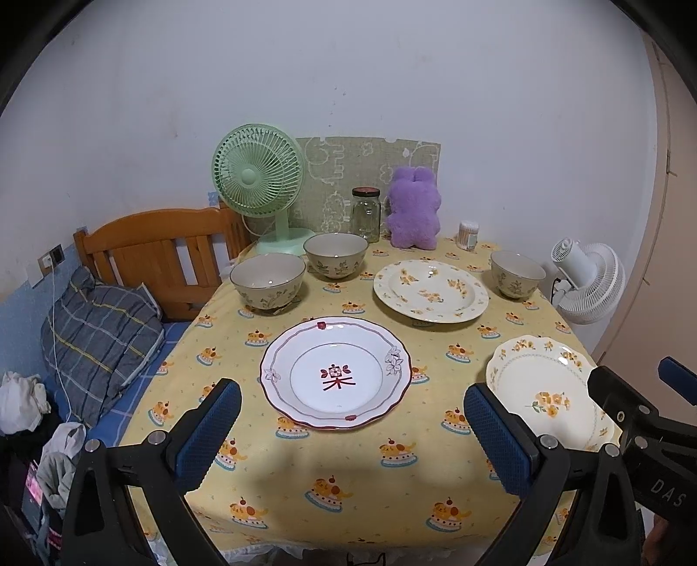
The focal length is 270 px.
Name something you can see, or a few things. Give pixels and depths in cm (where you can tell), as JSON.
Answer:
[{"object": "glass jar", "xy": [366, 213]}, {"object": "yellow tablecloth", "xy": [348, 461], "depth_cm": 23.1}, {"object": "wooden headboard", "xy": [157, 252], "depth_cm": 76.5}, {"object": "purple plush", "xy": [413, 213], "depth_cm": 61.5}, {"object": "red character", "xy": [335, 372], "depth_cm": 32.5}, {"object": "green fan", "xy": [257, 183], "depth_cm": 47.1}]

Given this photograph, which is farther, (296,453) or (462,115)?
(462,115)

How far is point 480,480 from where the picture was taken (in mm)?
201

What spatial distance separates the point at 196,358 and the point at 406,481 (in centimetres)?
31.9

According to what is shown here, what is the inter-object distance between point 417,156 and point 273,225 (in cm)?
43.9

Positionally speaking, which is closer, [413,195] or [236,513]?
[236,513]

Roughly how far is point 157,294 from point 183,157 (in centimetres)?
55.0

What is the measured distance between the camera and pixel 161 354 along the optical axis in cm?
71.4

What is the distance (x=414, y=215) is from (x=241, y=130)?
0.440 meters

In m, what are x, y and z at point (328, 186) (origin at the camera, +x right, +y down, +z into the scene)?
(-0.063, -0.322, 0.684)

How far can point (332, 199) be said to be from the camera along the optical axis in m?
0.703

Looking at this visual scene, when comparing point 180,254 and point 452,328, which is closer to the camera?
point 452,328

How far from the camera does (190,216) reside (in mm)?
692

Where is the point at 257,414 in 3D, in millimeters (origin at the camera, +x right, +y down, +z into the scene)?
(-107, 125, 274)

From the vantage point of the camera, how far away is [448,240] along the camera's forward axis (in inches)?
28.38

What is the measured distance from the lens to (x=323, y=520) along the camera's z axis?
178 mm

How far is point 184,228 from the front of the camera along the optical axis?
71.5 centimetres

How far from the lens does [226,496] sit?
18.5cm
